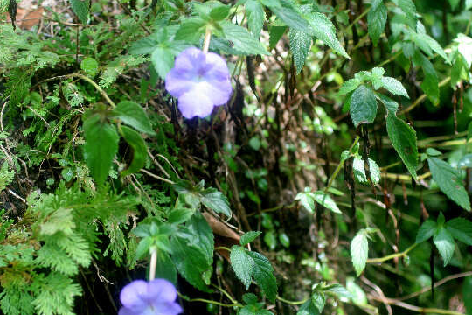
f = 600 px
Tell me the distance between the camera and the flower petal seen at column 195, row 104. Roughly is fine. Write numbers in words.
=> Fourteen inches.
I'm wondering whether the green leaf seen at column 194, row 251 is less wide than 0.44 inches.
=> Nope.
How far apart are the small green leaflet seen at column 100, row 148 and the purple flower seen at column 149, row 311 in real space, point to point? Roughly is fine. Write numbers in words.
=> Four inches.
